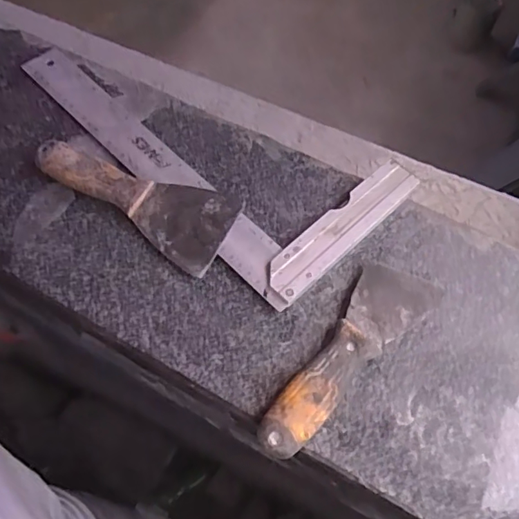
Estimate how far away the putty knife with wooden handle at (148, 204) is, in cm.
42.0
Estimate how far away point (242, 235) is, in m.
0.443
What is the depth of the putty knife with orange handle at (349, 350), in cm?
36.1
